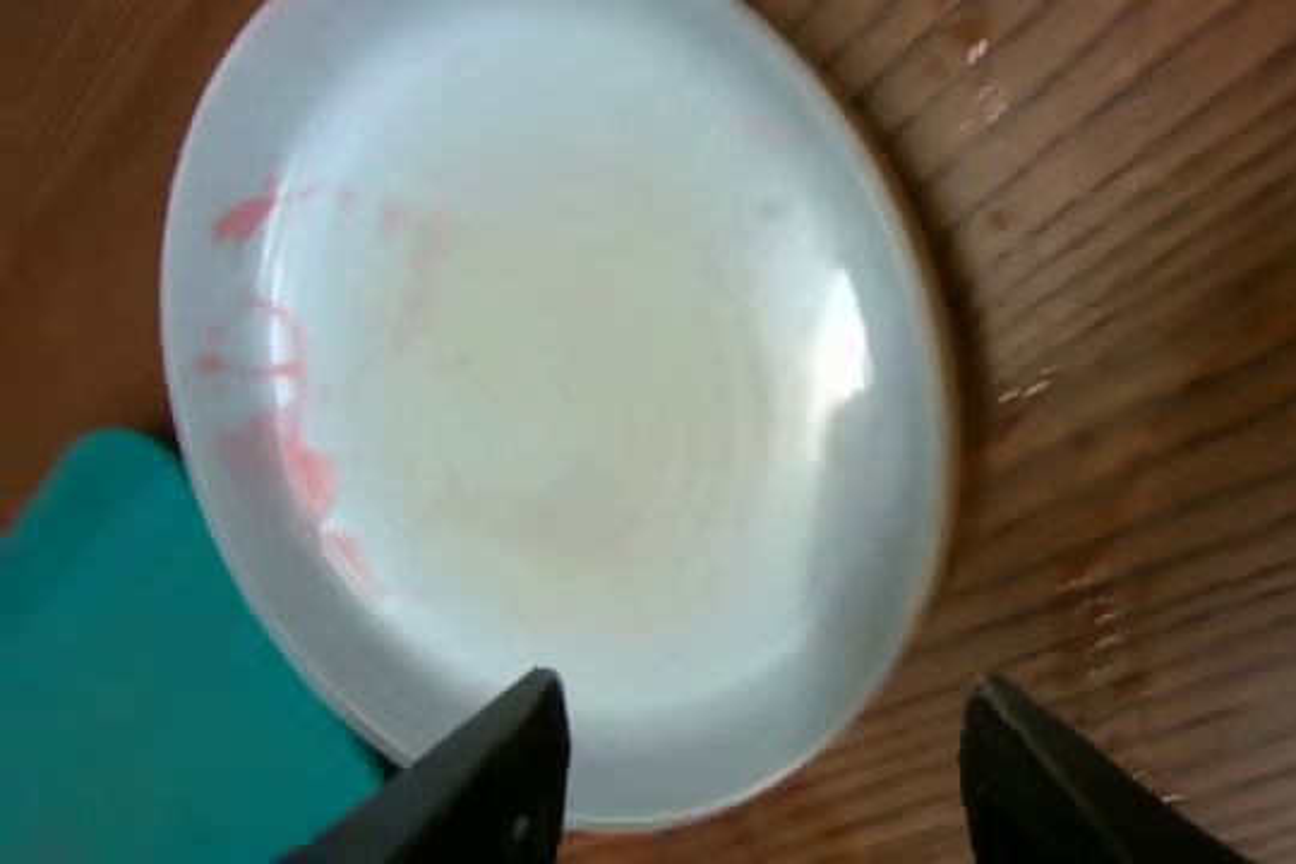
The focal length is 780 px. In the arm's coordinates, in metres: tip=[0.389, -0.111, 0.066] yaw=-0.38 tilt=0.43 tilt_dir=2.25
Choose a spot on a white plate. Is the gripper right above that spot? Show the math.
White plate: pixel (558, 356)
Going straight down, the gripper lands at: (883, 541)
Offset right in the image ~ -0.074 m
Offset up in the image ~ 0.033 m
Image right, in the arm's axes = (cos(yaw), sin(yaw)) = (cos(-0.38), sin(-0.38)) = (0.929, -0.371)
Image up, in the arm's axes = (-sin(yaw), cos(yaw)) = (0.371, 0.929)
Move = offset right * image right + offset up * image up = -0.074 * (0.929, -0.371) + 0.033 * (0.371, 0.929) = (-0.057, 0.058) m
Goal = tip + move = (0.389, -0.111) + (-0.057, 0.058) = (0.332, -0.053) m
Distance to move = sqrt((-0.057)**2 + 0.058**2) = 0.081 m
Lined up (within 0.02 m)? 0.081 >= 0.02, so no
